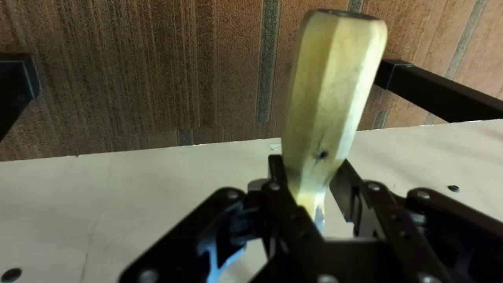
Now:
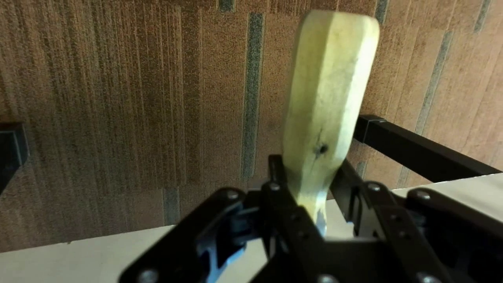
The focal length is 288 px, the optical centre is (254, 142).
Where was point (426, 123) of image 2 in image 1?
[456, 71]
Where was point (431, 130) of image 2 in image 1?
[461, 79]
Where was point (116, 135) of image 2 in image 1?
[127, 71]
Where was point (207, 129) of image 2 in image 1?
[221, 69]
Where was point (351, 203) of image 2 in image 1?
on the gripper
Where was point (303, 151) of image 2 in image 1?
moved
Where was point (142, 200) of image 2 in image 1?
[156, 141]
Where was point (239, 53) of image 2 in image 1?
out of view
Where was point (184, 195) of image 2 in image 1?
[198, 138]
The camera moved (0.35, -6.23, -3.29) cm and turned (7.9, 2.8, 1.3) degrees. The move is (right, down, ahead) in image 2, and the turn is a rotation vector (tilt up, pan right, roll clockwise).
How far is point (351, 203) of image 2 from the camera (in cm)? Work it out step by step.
Match in image 1: it moves with the camera, so can't triangulate
Depth by eye ~ 13.5 cm
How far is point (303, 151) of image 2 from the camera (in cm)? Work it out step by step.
Match in image 1: it moved, so can't triangulate
Depth by eye ~ 14.1 cm
